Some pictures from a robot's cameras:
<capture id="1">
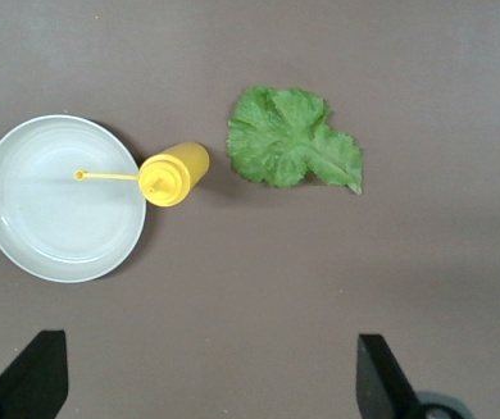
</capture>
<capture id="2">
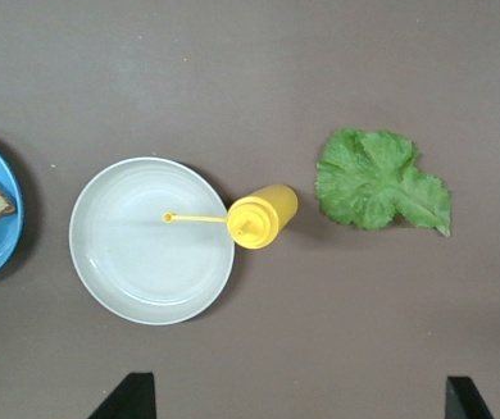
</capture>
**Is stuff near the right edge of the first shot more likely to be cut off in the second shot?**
Yes.

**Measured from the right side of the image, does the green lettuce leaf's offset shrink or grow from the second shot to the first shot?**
Grow.

